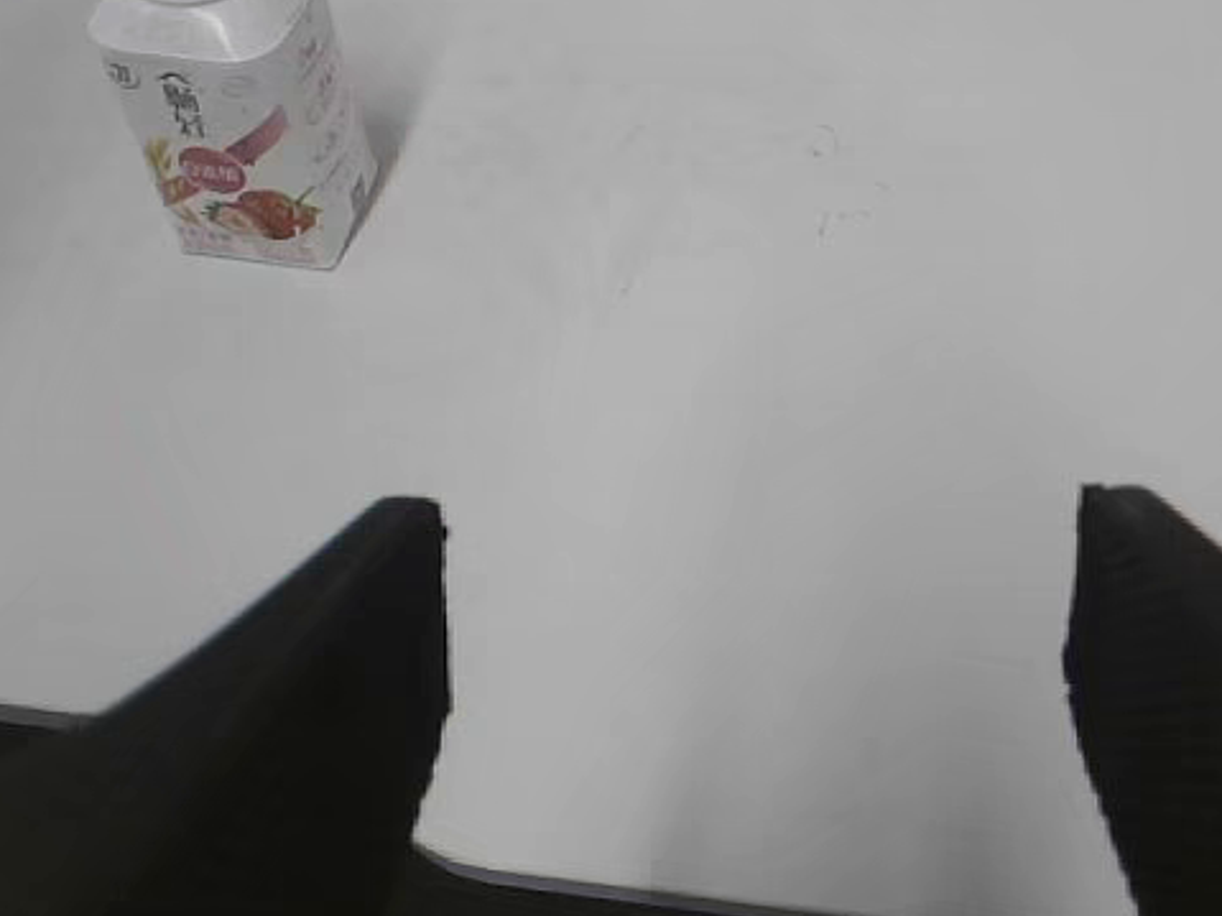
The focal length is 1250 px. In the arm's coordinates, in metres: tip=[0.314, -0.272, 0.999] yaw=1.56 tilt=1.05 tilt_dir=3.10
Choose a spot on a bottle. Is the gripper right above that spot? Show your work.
Bottle: at (233, 103)
Spot straight below the gripper: below the image
Error right in the image ≈ -0.144 m
Error up in the image ≈ 0.225 m
Image right, in the arm's axes = (cos(yaw), sin(yaw)) = (cos(1.56), sin(1.56)) = (0.011, 1.000)
Image up, in the arm's axes = (-sin(yaw), cos(yaw)) = (-1.000, 0.011)
Move = error right * image right + error up * image up = -0.144 * (0.011, 1.000) + 0.225 * (-1.000, 0.011) = (-0.227, -0.142) m
New position = tip + move = (0.314, -0.272) + (-0.227, -0.142) = (0.087, -0.414) m
Length of the move = sqrt((-0.227)^2 + (-0.142)^2) = 0.268 m
Lined up (within 0.02 m)? 0.268 >= 0.02, so no
